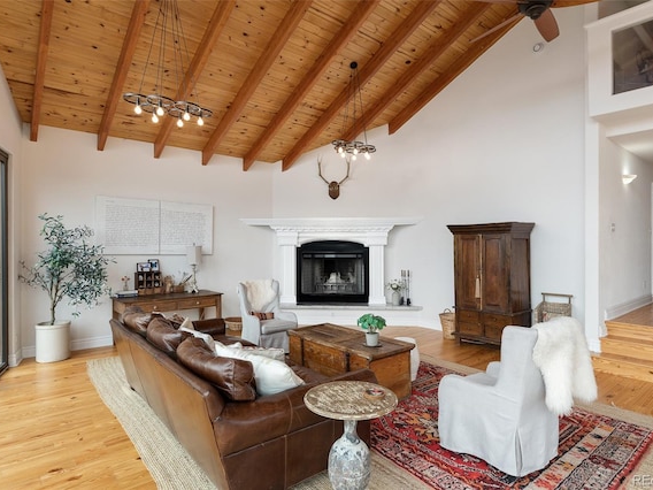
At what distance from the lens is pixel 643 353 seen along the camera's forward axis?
4.18 m

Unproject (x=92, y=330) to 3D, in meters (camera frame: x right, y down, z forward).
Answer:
(-3.39, 1.24, 5.62)

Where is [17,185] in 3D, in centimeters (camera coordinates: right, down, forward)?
(-391, -75, 494)

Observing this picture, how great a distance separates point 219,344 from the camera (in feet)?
8.65

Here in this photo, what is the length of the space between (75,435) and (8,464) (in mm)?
427

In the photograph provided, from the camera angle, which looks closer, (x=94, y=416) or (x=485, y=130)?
(x=94, y=416)

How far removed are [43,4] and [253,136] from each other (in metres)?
3.29

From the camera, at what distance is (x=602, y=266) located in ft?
15.1

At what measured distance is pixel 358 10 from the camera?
4.32 m

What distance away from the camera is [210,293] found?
6.00m

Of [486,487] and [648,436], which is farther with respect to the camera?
[648,436]

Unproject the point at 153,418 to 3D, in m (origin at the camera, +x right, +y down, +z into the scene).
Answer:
(-1.46, 1.47, 3.26)

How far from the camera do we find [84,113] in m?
5.21

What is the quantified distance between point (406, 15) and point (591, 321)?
4477mm

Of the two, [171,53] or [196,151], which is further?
[196,151]

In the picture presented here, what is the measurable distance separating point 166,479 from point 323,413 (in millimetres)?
1290

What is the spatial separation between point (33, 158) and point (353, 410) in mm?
5603

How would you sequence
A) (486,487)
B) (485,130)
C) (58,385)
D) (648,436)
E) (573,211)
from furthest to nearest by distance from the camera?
(485,130)
(573,211)
(58,385)
(648,436)
(486,487)

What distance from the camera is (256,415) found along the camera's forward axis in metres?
2.03

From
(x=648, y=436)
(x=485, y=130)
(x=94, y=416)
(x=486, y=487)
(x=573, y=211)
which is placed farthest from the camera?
(x=485, y=130)

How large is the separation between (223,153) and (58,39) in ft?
9.94

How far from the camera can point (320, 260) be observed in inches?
296

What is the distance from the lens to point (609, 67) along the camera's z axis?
14.0 feet
